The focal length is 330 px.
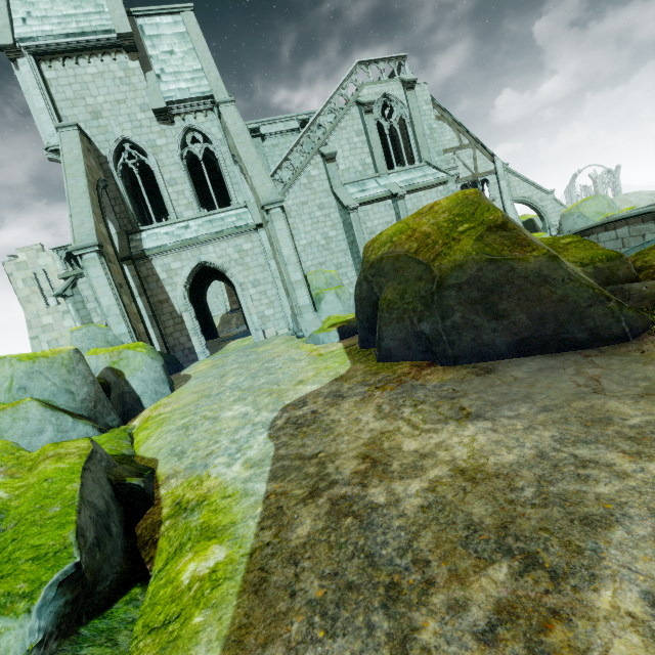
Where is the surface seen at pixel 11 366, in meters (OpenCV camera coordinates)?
(-7.22, 0.90, 7.49)

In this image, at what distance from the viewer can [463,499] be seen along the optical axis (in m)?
2.94

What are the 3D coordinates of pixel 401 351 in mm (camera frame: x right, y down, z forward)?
(1620, 525, 7148)

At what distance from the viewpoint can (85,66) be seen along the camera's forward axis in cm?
1540

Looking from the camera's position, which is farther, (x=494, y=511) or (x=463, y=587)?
(x=494, y=511)

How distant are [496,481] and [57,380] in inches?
369

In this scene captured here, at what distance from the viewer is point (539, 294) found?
5.61 metres

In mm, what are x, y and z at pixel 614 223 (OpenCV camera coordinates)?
(14628, -5293, 16688)

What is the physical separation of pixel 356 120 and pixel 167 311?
15.7 metres

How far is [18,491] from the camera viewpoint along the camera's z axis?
371 centimetres

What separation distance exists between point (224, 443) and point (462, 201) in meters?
7.69

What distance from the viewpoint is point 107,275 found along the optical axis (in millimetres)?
12008

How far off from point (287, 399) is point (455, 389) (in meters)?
3.47

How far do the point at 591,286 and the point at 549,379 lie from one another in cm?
205

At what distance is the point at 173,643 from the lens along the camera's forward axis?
8.14 feet

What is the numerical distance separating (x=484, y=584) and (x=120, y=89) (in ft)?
72.2

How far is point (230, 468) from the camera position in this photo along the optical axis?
4.81 meters

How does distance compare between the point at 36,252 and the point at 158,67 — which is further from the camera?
the point at 36,252

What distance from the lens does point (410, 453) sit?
3834 mm

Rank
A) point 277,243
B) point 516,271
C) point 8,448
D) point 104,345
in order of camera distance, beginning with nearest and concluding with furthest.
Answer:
point 8,448 < point 516,271 < point 104,345 < point 277,243

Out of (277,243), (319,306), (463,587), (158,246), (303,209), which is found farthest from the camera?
(303,209)

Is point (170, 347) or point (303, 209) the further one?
point (303, 209)

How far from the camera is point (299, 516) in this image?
3.37 metres
